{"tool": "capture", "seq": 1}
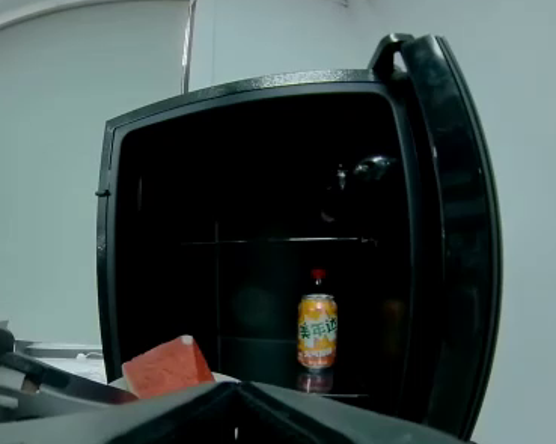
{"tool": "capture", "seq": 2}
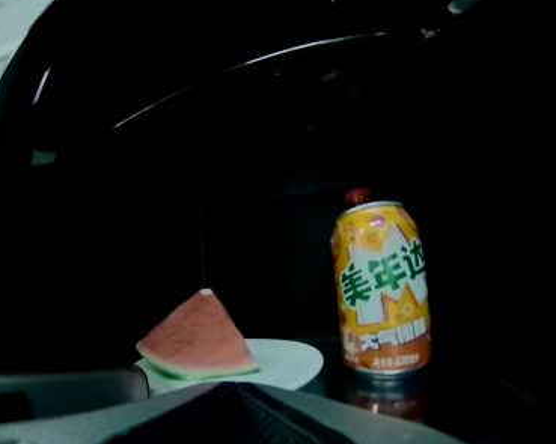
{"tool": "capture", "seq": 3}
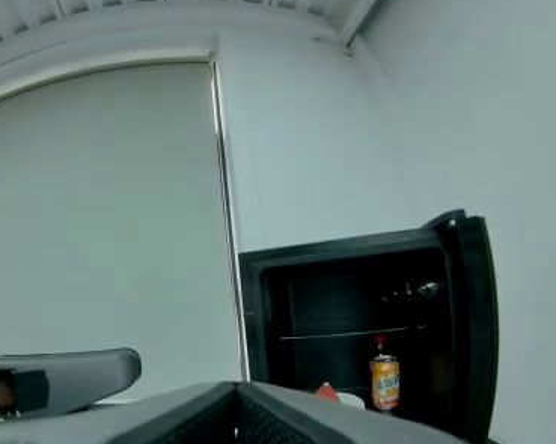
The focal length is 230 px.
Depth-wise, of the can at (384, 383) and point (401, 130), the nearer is the can at (384, 383).
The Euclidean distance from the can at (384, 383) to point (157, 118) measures 1.543 m.
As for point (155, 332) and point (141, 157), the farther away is point (141, 157).
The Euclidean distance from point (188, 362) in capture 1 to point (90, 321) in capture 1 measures 0.976 m.
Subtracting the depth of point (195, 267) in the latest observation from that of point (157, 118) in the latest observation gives 0.175 m.
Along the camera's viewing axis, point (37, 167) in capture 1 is 0.710 m out.
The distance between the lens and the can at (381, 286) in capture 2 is 0.131 m.
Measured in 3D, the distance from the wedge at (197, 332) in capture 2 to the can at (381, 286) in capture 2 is 0.124 m.
